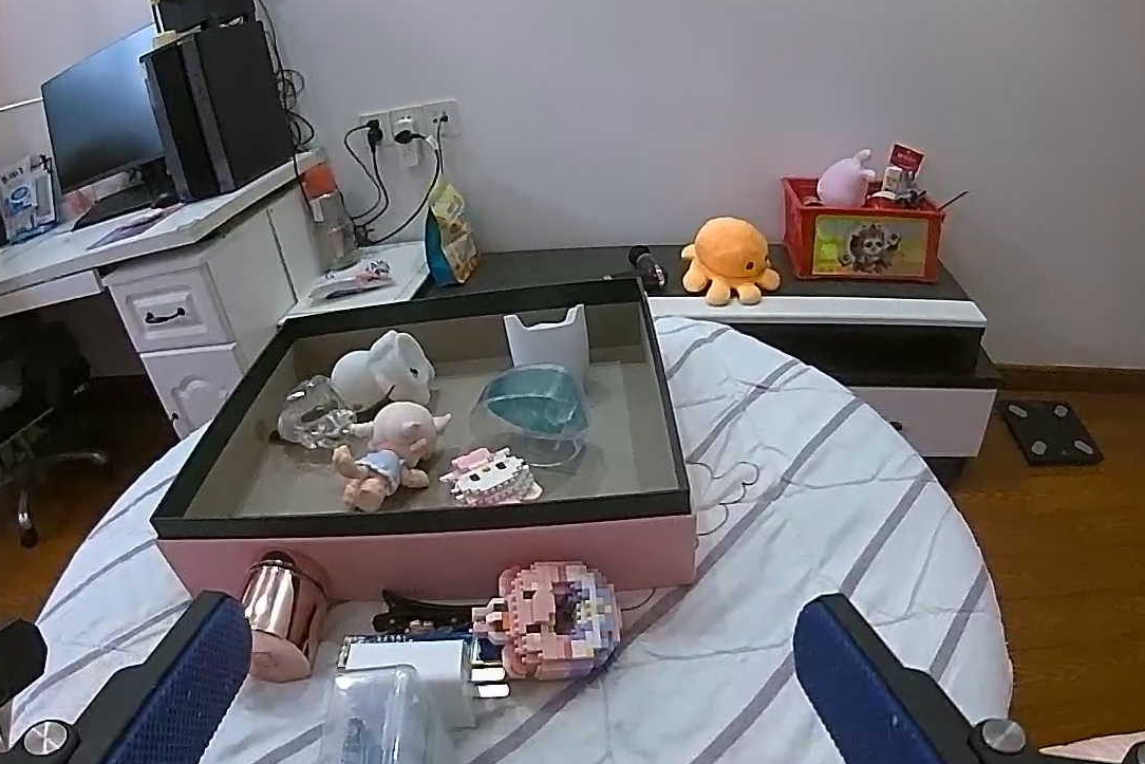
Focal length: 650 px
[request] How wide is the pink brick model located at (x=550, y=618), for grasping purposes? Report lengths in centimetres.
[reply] 6 cm.
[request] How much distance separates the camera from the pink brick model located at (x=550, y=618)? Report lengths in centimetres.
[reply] 27 cm.
